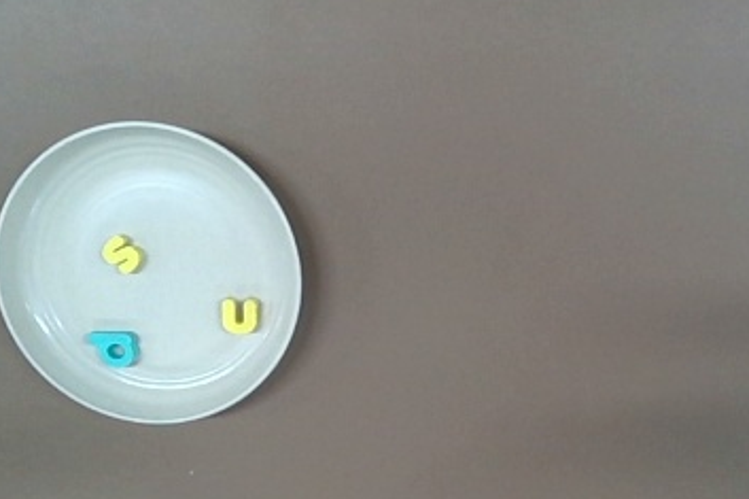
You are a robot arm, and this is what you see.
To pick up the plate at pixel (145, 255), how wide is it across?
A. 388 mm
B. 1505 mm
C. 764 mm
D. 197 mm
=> D.
